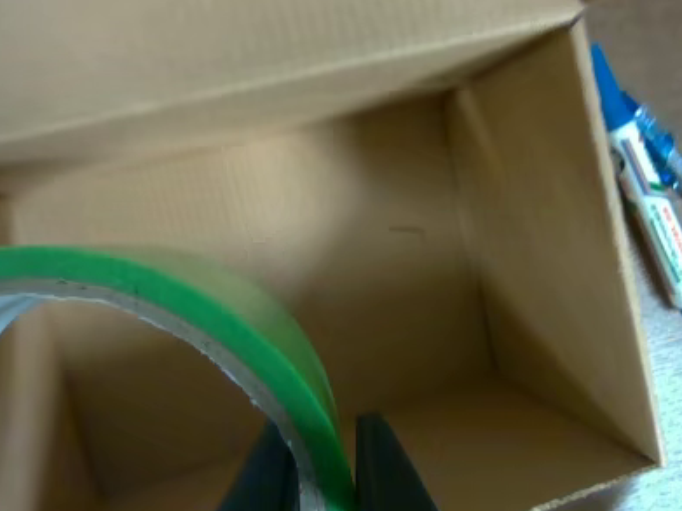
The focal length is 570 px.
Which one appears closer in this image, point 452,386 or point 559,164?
point 559,164

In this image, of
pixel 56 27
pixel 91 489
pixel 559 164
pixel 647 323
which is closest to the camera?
pixel 56 27

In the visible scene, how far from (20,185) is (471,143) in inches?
6.72

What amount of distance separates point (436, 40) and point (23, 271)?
11.3 cm

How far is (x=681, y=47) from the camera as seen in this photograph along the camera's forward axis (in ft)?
0.872

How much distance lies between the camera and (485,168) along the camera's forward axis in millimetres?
217

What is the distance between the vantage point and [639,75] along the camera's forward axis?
0.263 m

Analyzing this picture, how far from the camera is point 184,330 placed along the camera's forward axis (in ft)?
0.234

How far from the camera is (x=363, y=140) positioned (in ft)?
0.788

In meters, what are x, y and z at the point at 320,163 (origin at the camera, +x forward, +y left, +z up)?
(0.239, 0.009, 0.039)

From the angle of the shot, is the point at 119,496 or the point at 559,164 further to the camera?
the point at 119,496

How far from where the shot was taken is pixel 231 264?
0.774 feet

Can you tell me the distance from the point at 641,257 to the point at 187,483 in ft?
0.758

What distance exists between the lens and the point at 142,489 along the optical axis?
0.784 ft

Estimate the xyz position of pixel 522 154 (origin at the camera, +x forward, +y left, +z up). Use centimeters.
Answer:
(19.0, -6.1, 3.4)

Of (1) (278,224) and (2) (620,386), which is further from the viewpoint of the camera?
(1) (278,224)

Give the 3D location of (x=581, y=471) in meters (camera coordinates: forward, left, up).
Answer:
(0.171, -0.072, -0.065)

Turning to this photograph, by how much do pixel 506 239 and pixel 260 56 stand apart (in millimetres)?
123

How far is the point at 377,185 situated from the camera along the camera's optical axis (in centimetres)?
24.4

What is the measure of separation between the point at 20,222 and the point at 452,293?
0.181 metres

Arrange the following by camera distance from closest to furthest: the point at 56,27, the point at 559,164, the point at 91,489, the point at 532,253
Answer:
1. the point at 56,27
2. the point at 559,164
3. the point at 532,253
4. the point at 91,489

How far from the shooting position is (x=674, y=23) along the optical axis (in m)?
0.264
